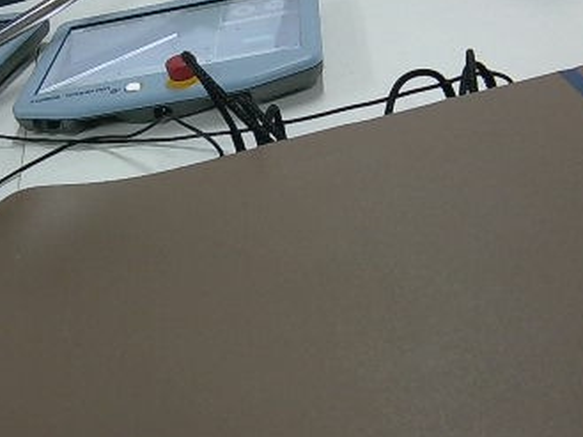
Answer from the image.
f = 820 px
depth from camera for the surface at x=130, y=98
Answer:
72.5 cm
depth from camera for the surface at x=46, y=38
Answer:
93.9 cm
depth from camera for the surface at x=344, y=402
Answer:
33.2 cm
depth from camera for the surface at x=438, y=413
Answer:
32.2 cm
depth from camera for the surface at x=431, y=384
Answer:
33.3 cm
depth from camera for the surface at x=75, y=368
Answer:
36.9 cm
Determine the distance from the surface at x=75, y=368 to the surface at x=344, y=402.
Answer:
12.4 cm
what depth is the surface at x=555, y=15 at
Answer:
78.6 cm
